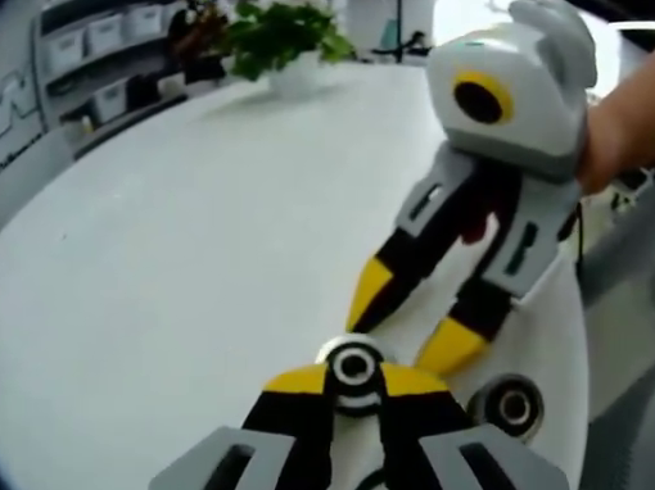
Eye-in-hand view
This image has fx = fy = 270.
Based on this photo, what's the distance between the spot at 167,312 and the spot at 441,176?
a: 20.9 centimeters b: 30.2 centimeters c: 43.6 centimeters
a
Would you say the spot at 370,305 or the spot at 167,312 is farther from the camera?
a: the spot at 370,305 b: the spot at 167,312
b
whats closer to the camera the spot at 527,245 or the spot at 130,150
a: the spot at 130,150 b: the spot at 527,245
b
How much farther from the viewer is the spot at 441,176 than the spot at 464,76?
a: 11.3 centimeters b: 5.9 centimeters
b
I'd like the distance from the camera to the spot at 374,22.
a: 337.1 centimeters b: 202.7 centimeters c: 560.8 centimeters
a
